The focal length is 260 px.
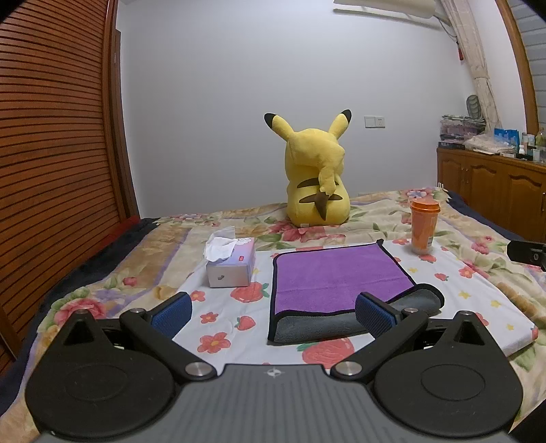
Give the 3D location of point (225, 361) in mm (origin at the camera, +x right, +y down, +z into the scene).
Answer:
(-70, 176, 322)

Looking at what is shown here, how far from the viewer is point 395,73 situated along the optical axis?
1499 mm

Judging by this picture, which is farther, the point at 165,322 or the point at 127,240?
the point at 127,240

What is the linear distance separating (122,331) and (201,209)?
186.7 cm

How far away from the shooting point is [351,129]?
167.8 centimetres

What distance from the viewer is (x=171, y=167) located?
1746mm

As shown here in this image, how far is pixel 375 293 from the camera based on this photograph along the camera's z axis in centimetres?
43.9

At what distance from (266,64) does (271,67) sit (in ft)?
0.145

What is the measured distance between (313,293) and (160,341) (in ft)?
1.363

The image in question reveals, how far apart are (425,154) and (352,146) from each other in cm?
65.2

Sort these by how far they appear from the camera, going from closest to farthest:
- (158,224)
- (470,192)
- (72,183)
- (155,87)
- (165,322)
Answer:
(165,322) < (72,183) < (158,224) < (470,192) < (155,87)

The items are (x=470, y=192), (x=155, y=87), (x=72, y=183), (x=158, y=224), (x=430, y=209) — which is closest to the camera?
(x=430, y=209)

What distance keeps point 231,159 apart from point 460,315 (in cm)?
180.6

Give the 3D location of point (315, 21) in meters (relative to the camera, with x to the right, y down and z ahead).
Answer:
(0.297, -1.606, 1.374)

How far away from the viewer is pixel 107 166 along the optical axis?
2.561 feet

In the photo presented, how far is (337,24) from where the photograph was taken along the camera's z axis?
1381 millimetres

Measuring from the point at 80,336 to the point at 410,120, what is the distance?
213.6 cm

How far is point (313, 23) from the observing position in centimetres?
138.1

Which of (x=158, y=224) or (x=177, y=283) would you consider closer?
(x=177, y=283)

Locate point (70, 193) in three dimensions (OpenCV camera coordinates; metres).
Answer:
(-0.620, -0.129, 0.574)

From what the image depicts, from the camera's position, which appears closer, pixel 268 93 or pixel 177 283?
pixel 177 283

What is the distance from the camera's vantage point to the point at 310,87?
1.570 metres

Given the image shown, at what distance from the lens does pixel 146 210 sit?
185.8 cm
